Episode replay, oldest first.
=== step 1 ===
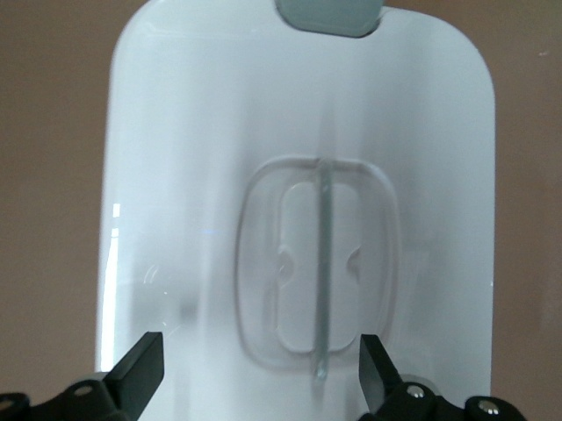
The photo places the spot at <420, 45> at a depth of 22 centimeters.
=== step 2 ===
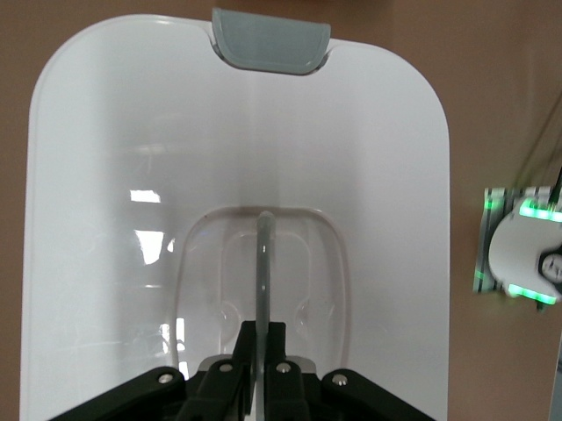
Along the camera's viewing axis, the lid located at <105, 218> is 18 centimeters out.
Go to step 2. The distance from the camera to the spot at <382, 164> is 21 centimeters.
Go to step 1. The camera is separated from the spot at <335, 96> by 21 centimeters.
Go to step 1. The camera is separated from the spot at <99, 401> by 10 centimeters.
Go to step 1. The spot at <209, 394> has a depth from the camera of 19 centimeters.
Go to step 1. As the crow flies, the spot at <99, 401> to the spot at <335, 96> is 19 centimeters.
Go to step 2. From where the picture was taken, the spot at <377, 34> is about 49 centimeters away.
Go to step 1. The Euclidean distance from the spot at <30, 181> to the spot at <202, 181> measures 21 centimeters.
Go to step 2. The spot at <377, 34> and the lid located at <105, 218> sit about 46 centimeters from each other.
